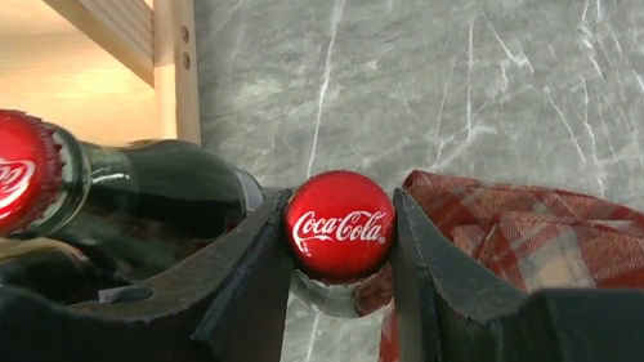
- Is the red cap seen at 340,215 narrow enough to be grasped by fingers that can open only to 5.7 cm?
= yes
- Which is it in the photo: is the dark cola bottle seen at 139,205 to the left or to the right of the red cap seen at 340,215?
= left
